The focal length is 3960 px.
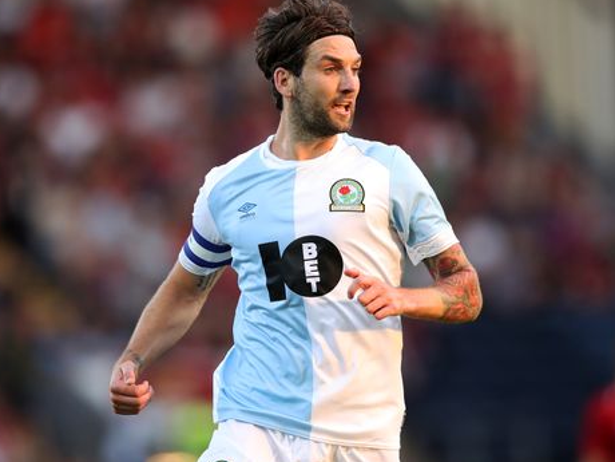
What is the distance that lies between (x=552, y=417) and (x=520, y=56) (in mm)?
10613

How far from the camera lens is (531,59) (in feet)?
151

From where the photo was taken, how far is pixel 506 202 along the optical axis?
38566mm

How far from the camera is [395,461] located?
540 inches

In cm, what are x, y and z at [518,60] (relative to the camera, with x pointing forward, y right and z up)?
(4454, 237, 191)

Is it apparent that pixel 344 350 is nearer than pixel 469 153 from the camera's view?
Yes

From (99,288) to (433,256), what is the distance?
2083 centimetres

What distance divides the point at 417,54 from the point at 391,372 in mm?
28028

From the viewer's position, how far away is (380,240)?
13625 millimetres

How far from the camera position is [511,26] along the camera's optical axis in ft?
156

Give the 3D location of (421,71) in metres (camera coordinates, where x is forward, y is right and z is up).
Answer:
(41.19, 1.19, 1.65)

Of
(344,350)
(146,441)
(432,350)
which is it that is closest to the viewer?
(344,350)

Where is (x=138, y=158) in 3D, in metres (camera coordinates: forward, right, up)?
(37.15, -1.59, 0.68)

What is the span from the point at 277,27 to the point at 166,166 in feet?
75.8

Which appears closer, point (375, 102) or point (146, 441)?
point (146, 441)

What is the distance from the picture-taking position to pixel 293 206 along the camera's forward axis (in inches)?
536

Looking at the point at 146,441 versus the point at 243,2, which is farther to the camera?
the point at 243,2

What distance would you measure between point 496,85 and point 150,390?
28.2m

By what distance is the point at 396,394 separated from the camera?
45.2ft

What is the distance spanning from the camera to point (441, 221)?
534 inches

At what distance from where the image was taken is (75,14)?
40.5 metres

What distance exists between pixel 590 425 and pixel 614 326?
12.4m

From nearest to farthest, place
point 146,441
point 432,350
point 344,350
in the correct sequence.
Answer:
1. point 344,350
2. point 146,441
3. point 432,350
